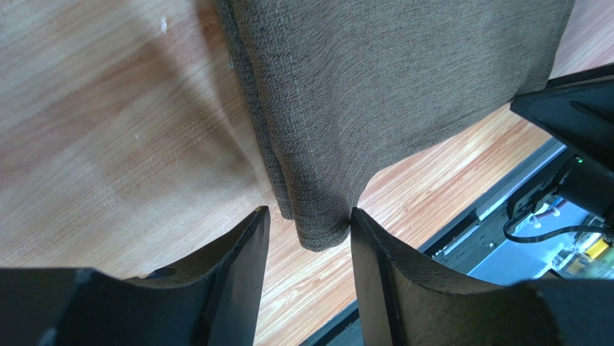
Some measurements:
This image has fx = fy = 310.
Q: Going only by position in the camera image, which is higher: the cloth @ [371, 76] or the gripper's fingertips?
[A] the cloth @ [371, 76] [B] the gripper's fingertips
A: A
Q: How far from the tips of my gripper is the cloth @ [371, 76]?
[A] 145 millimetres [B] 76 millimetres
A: B
